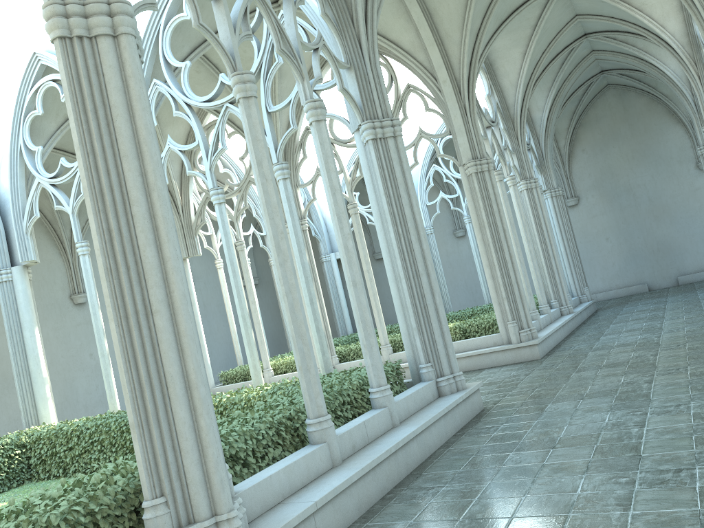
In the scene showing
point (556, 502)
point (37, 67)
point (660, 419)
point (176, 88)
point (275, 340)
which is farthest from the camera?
point (275, 340)

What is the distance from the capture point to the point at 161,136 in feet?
49.5

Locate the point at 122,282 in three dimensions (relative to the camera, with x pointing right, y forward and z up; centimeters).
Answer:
(-147, 389, -12)

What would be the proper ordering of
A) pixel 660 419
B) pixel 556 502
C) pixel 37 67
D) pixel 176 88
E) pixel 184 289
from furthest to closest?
pixel 37 67
pixel 176 88
pixel 660 419
pixel 556 502
pixel 184 289

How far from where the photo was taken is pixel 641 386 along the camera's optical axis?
24.2 ft

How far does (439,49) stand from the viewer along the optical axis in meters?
12.0

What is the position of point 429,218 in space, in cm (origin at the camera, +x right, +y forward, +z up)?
(277, 2187, 162)

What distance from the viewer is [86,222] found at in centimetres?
1865

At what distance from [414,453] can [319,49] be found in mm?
4826

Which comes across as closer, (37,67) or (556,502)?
(556,502)

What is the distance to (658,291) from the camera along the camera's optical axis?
21.0 meters

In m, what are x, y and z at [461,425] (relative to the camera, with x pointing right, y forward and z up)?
(1.33, 7.39, -1.95)

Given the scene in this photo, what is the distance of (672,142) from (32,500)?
23.2 metres

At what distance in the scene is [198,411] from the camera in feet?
12.8

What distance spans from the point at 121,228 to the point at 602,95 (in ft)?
74.5

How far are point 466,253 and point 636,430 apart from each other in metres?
20.2

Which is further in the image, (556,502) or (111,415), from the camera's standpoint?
(111,415)

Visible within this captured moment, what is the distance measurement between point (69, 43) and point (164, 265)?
1592 mm

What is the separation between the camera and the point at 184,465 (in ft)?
12.6

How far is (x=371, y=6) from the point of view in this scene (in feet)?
27.3

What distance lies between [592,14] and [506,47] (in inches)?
95.9

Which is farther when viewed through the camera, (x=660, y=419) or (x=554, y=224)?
(x=554, y=224)

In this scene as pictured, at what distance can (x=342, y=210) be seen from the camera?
22.1 feet
